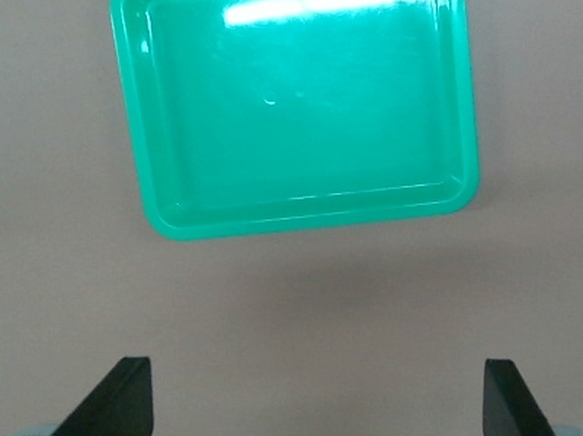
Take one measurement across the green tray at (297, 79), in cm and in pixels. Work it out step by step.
True size: about 32.6 cm
Opposite edges: (127, 109), (468, 69)
Size in pixels = sqrt((468 - 127)^2 + (109 - 69)^2) = 343 px
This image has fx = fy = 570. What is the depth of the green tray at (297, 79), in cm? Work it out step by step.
Depth = focal length * true size / size in pixels = 570 * 32.6 / 343 = 54.2 cm
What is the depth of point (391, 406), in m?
0.625
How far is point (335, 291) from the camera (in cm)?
60.4
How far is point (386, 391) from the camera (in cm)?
62.3
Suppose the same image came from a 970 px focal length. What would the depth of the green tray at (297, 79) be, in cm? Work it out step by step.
Depth = focal length * true size / size in pixels = 970 * 32.6 / 343 = 92.2 cm
